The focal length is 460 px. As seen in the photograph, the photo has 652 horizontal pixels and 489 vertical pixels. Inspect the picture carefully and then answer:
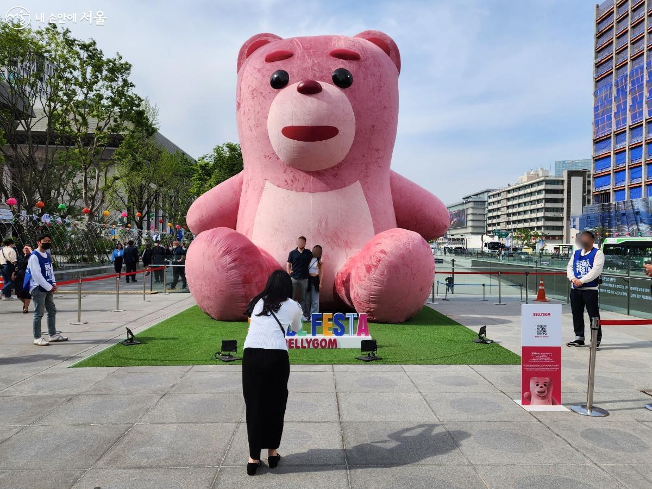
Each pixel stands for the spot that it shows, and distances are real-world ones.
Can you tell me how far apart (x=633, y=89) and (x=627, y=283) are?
59.0 metres

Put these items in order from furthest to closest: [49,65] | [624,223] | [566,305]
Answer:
1. [624,223]
2. [49,65]
3. [566,305]

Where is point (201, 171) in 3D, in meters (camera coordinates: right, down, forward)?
(-9.00, -5.26, 33.12)

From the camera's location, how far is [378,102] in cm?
772

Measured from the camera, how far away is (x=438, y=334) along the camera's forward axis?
7.01 meters

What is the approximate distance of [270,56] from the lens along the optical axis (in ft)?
24.8

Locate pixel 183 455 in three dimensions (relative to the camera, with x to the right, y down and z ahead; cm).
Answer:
(-94, 140, 302)

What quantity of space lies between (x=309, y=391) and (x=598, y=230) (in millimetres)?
65814

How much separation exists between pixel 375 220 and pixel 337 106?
79.4 inches

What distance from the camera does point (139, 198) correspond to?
1169 inches

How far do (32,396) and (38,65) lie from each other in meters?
17.3

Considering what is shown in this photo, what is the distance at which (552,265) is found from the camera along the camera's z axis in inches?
569

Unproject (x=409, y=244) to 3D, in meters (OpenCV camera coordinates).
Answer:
(1.24, 0.00, 6.73)

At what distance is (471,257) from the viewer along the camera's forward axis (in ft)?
93.7

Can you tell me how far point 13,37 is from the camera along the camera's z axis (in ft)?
52.5

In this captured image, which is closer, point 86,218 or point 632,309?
point 632,309

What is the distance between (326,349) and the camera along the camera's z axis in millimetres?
6016

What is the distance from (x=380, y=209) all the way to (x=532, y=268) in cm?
767

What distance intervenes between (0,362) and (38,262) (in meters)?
1.38

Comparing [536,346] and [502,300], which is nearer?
[536,346]

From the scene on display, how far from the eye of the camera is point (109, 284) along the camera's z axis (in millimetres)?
16156

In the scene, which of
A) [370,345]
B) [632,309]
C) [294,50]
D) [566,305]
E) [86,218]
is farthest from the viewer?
[86,218]

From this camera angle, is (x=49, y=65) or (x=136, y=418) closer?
(x=136, y=418)
